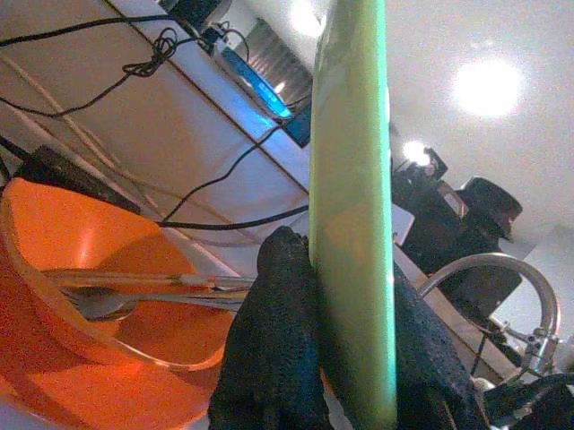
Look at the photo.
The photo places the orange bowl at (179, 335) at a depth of 12.2 inches.
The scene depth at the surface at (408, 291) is 2.7 inches.
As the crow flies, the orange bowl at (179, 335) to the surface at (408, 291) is 11.1 inches.
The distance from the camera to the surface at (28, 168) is 14.8 inches.
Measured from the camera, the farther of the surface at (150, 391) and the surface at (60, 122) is the surface at (60, 122).
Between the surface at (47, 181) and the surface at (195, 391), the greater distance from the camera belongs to the surface at (47, 181).
